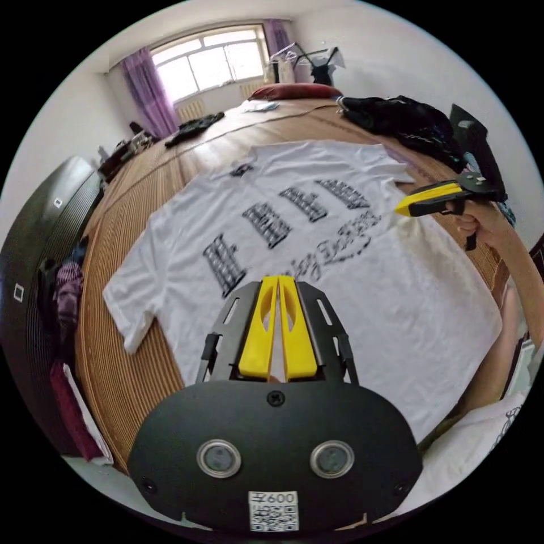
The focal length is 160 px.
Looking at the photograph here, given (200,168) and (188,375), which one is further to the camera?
(200,168)

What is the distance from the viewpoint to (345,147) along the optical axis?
1.544 ft

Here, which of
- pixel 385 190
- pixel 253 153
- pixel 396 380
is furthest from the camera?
pixel 253 153

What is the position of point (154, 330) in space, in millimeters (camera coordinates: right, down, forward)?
(-273, 118, 290)

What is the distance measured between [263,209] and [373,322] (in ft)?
1.110

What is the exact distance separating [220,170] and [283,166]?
8.96 inches

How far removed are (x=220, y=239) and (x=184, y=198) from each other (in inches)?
10.11

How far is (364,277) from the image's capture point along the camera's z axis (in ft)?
0.893

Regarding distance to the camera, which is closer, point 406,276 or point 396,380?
point 396,380

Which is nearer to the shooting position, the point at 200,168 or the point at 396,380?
the point at 396,380

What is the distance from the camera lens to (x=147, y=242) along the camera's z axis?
0.391 metres

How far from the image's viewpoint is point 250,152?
0.496m

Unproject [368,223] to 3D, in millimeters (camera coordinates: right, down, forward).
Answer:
(214, -126, 322)

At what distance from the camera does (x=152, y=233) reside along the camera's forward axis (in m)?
0.396

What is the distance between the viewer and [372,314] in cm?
24.4

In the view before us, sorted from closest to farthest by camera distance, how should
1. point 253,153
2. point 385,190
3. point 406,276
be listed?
point 406,276 → point 385,190 → point 253,153

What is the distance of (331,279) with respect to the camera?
0.280 metres

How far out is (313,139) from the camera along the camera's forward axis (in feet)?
1.712

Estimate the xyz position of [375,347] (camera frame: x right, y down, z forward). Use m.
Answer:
(0.167, 0.114, 0.222)

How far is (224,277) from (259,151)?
507mm

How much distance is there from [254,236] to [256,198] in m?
0.128

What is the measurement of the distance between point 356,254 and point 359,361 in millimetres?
198

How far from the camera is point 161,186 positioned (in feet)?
1.749
